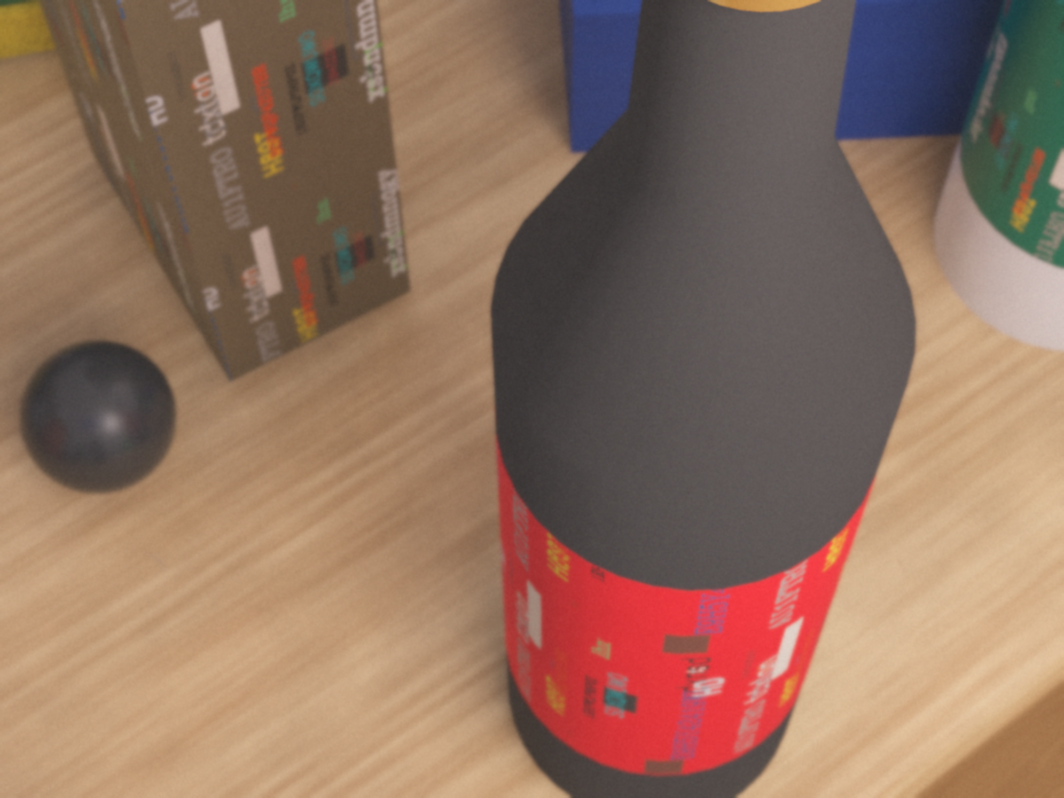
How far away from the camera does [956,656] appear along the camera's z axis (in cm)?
49.6

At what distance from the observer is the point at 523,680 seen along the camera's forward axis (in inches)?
17.29

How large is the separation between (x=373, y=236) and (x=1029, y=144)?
0.586ft

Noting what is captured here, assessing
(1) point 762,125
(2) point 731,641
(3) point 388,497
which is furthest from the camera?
(3) point 388,497

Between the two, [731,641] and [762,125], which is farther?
[731,641]

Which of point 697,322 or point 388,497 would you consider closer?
point 697,322

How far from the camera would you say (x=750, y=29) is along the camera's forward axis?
9.52 inches

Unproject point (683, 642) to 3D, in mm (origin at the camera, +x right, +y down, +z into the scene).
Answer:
(30, 48, 366)

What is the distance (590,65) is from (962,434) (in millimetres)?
152

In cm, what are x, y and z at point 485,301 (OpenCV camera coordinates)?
(-1.4, -2.9, 55.1)

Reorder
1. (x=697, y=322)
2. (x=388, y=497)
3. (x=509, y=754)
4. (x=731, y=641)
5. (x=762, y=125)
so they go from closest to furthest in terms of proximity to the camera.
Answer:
(x=762, y=125) → (x=697, y=322) → (x=731, y=641) → (x=509, y=754) → (x=388, y=497)

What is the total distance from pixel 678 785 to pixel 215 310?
0.178 m

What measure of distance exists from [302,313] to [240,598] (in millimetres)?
84

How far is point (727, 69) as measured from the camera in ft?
0.817

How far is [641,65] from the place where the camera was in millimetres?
264

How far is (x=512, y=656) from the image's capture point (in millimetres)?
441

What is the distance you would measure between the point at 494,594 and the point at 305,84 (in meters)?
0.148

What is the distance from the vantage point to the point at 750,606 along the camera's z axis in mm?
354

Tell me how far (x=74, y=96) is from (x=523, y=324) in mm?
276

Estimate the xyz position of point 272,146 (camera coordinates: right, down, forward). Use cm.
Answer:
(-6.5, -6.3, 46.2)

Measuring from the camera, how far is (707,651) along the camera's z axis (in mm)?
371

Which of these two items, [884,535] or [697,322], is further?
[884,535]

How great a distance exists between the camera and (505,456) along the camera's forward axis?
0.350m
